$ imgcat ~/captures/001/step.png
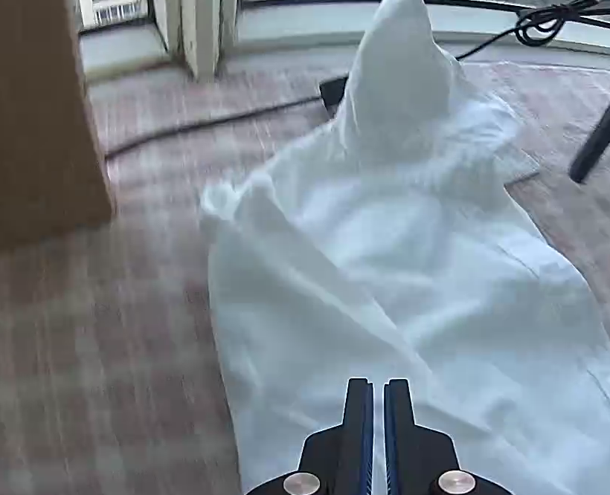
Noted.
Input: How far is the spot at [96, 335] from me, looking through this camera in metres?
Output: 0.257
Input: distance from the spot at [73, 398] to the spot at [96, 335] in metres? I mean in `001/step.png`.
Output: 0.041
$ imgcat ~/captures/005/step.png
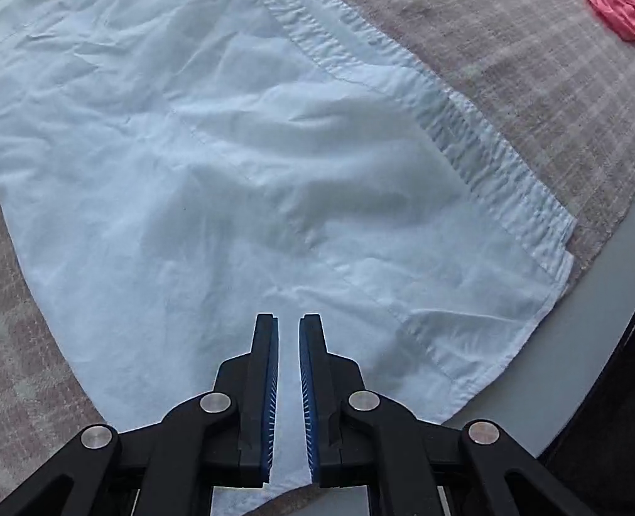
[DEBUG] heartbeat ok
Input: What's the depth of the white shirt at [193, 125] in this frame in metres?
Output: 0.178
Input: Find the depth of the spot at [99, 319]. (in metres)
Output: 0.151
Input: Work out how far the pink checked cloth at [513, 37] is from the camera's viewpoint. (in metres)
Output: 0.244
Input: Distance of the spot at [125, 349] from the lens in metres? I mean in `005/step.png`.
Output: 0.149
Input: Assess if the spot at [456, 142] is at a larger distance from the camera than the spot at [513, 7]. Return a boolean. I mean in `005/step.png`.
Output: False
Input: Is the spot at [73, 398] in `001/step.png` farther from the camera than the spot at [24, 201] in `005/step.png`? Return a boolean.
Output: True
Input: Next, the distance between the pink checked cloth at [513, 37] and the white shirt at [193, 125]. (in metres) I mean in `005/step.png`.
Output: 0.253
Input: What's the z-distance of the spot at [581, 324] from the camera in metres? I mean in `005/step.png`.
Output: 0.195
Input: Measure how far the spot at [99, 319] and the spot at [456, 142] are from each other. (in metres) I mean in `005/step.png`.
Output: 0.196
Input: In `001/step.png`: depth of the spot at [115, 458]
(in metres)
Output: 0.220
